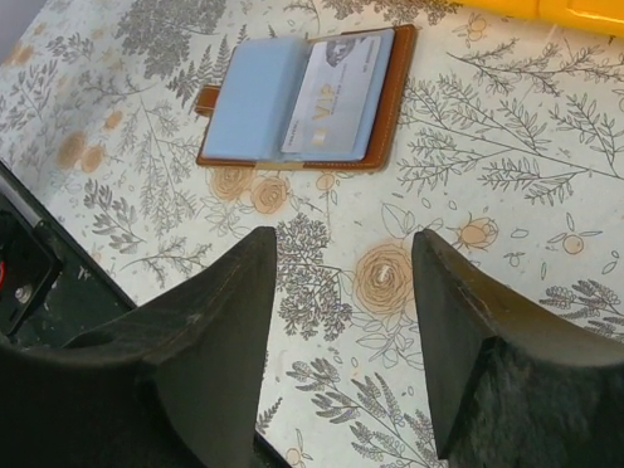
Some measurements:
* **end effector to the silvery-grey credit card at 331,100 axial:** 183 millimeters
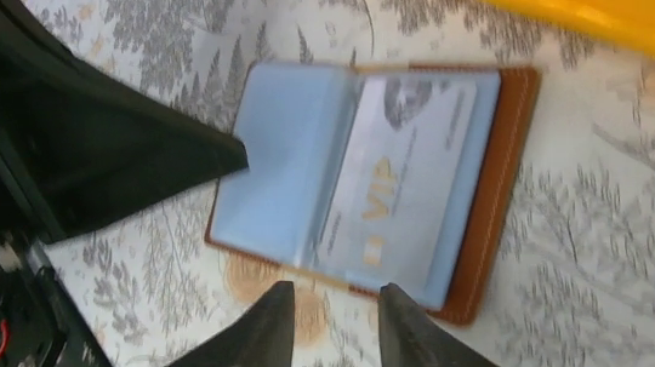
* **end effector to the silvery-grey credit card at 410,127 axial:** 91 millimeters
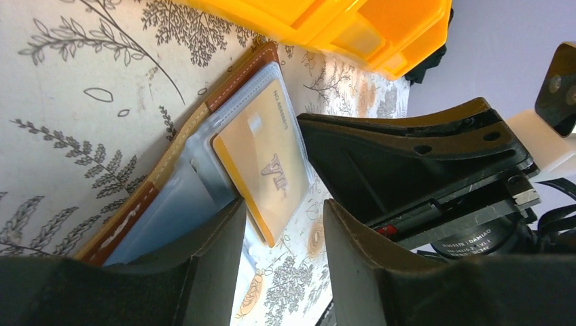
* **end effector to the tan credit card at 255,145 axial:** 20 millimeters
